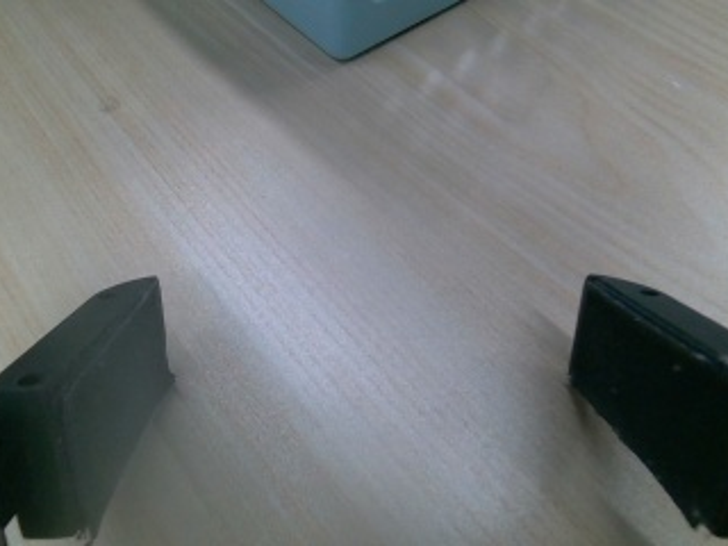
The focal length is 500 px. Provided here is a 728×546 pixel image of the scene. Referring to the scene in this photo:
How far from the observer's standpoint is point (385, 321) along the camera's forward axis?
0.108 m

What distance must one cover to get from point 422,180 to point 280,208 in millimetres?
36

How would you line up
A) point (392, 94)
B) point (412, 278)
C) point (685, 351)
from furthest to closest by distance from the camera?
point (392, 94), point (412, 278), point (685, 351)

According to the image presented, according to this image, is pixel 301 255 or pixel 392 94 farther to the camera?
pixel 392 94

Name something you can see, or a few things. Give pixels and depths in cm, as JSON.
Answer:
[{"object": "wooden counter", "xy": [356, 228], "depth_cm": 11.9}]

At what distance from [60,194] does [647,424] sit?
0.133 meters

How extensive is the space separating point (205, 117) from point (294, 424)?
3.42 inches

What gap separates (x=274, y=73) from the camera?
142 mm

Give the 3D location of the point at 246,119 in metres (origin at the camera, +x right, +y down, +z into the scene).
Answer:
(-0.032, -0.042, 0.134)

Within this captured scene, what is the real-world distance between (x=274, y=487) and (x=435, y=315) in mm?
48

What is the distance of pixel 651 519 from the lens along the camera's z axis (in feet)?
0.303

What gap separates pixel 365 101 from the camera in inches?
5.45

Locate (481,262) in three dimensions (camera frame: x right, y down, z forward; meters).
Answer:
(0.027, -0.002, 0.116)

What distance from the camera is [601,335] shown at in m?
0.083

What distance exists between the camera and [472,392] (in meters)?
0.101

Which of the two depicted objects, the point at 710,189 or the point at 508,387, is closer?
the point at 508,387

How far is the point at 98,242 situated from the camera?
113mm

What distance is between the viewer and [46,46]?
14.5 centimetres
